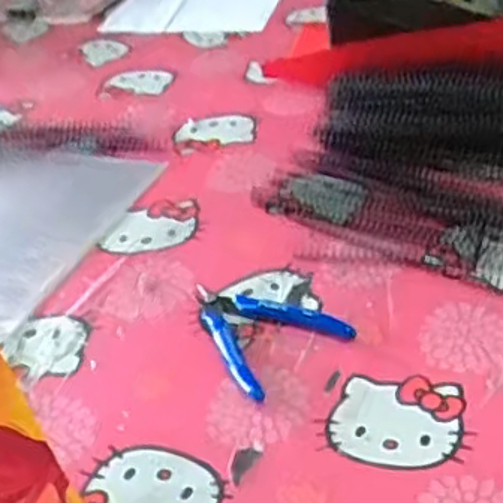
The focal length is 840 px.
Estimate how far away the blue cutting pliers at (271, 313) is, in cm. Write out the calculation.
Edges: (197, 301), (356, 336)
Real span across the view ≈ 11.1 cm
Apparent span = sqrt((356 - 197)^2 + (336 - 301)^2) = 163 px
Depth = focal length * real span / apparent span = 840 * 11.1 / 163 = 57.2 cm
